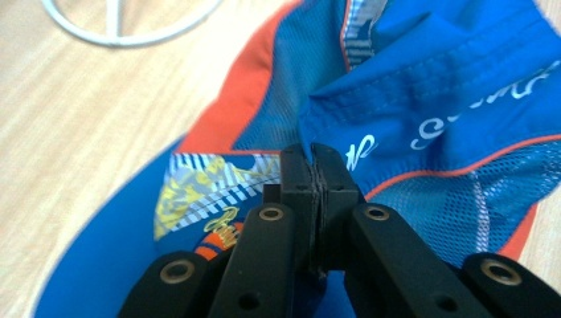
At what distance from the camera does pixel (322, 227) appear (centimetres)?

8.1 cm

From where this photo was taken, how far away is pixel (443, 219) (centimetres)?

12.7 cm

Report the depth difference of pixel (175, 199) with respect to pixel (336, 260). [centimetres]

6.3 cm

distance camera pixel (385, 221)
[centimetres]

7.0 cm

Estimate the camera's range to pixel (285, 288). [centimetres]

5.2 cm

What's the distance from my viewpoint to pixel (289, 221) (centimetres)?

7.1 cm

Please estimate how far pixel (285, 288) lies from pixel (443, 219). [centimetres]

10.4 cm

